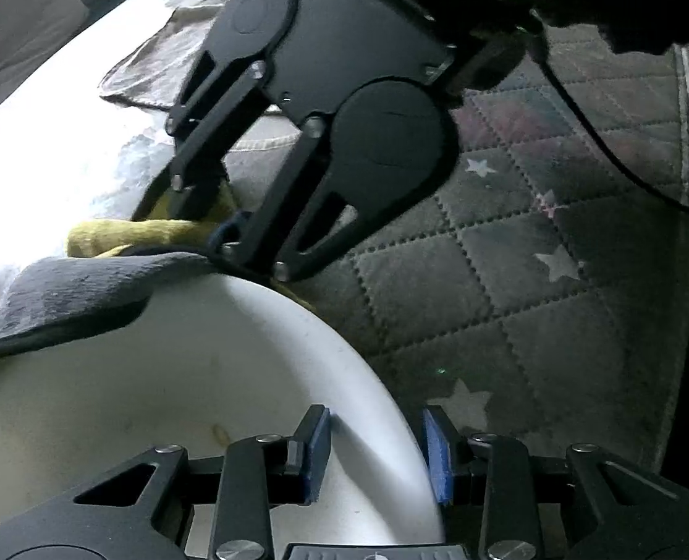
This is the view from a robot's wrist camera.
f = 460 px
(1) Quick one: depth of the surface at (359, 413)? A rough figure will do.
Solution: I'd estimate 13 cm.
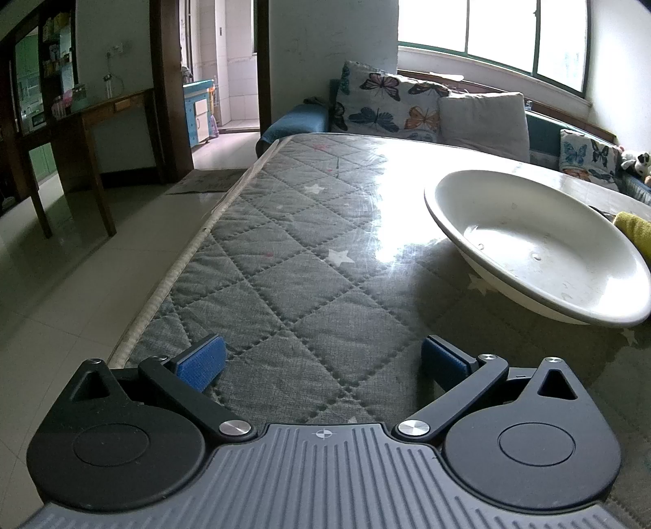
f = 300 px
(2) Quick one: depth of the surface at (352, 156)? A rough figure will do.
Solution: I'd estimate 41 cm.
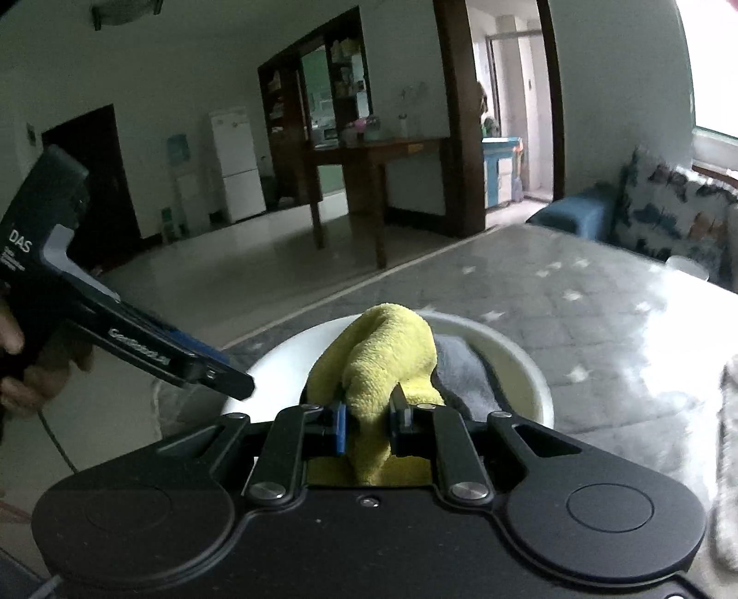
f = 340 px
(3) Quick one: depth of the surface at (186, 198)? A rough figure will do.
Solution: I'd estimate 362 cm.
